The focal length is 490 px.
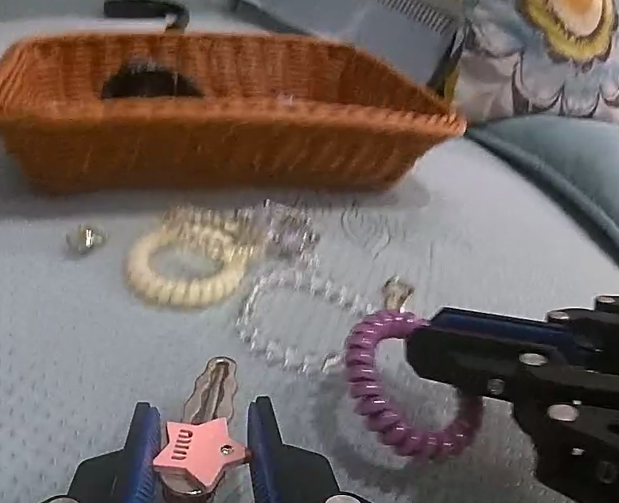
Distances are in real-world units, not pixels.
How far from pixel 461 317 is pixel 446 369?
23 millimetres

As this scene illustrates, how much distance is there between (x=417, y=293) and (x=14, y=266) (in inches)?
7.64

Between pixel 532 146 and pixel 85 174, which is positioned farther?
pixel 532 146

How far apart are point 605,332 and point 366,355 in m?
0.085

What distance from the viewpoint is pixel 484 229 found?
324 mm

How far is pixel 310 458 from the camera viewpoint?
0.094 meters

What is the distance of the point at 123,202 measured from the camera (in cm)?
25.3

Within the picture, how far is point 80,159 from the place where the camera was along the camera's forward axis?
9.08 inches

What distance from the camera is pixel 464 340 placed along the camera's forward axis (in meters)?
0.149

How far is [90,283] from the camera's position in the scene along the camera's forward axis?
0.646 feet

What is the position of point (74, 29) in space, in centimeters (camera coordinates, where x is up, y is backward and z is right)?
(40.6, -73.2, -39.2)

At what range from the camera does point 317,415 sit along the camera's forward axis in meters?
0.168

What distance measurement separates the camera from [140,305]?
0.634ft

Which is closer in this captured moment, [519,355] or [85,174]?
[519,355]

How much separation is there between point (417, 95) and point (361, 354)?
0.236m

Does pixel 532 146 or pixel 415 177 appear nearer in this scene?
pixel 415 177

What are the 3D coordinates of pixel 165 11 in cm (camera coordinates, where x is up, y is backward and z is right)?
(53.2, -94.7, -28.8)

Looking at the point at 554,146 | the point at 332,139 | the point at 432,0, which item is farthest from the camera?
the point at 432,0

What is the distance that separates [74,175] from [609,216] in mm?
456

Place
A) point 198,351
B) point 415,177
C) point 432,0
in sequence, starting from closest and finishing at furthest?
point 198,351 → point 415,177 → point 432,0

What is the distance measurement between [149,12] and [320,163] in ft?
2.786

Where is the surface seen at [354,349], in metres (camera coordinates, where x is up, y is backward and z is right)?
(-0.031, -0.157, 0.015)

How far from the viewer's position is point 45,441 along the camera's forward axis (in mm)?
132
